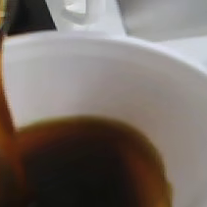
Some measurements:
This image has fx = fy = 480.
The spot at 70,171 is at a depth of one hundred thirteen millimetres.
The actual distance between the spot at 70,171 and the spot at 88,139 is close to nine millimetres.
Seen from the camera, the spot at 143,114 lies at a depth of one hundred four millimetres.
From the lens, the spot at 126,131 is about one hundred eight millimetres away.
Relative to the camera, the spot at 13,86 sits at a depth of one hundred four millimetres.
